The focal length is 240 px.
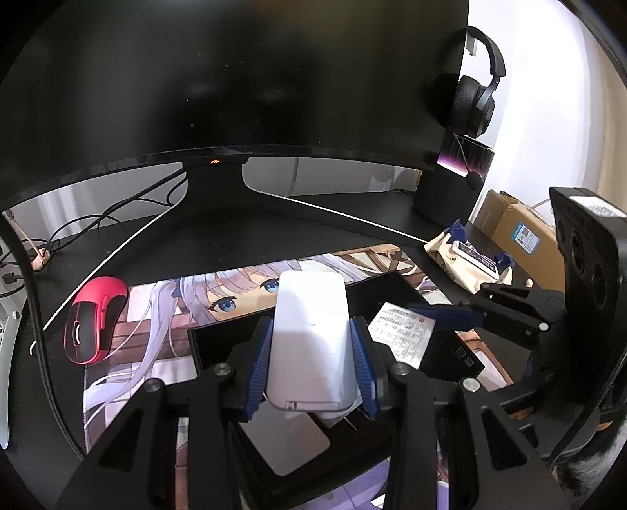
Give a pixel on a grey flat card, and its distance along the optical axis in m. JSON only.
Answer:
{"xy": [286, 443], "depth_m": 0.124}

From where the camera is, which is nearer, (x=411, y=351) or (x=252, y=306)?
(x=411, y=351)

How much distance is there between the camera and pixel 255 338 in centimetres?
9.9

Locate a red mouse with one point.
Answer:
(94, 318)

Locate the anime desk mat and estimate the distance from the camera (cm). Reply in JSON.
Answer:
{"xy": [220, 290], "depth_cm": 25.2}

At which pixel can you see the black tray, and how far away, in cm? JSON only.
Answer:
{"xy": [212, 341], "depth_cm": 14.5}

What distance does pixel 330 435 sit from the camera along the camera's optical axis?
0.150m

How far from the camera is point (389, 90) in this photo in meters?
0.210

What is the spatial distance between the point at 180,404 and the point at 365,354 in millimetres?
72

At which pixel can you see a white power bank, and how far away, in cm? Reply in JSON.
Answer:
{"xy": [312, 334], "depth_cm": 11.2}

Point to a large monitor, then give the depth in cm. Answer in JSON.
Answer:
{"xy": [235, 86], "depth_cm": 15.8}

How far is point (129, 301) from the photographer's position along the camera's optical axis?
214mm

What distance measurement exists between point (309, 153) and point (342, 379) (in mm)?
210

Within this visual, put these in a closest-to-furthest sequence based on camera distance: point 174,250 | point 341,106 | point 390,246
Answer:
point 341,106
point 174,250
point 390,246

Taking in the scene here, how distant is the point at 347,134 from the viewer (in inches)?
9.08

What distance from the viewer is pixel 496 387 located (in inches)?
7.19

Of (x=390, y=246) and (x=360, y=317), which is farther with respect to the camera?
(x=390, y=246)

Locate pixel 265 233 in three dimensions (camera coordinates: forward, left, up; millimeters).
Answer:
(346, 67, 40)

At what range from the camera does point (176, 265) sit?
0.885 feet

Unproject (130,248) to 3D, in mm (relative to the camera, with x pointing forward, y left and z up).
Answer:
(263, 250, 17)

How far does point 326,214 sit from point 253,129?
0.211 metres

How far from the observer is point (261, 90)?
169 mm

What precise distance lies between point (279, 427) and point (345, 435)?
5.6 cm
